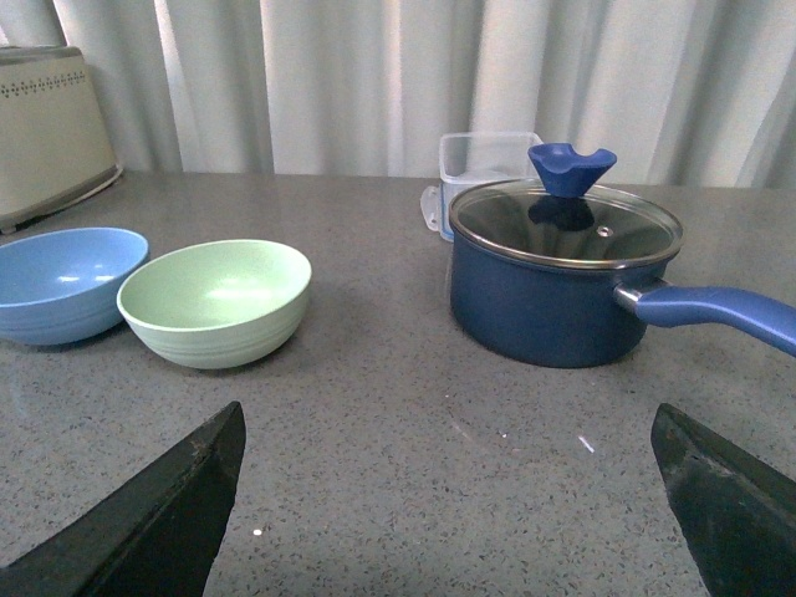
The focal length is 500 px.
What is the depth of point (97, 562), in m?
0.060
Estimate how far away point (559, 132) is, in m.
0.741
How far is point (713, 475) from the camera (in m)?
0.083
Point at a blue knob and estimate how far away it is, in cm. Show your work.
Pixel: (567, 173)
Opposite edges: (536, 170), (607, 170)
Apparent span = 607 - 536 = 71 px
Actual span ≈ 4.9 cm
Depth = focal length × actual span / apparent span = 500 × 4.9 / 71 = 34.5 cm
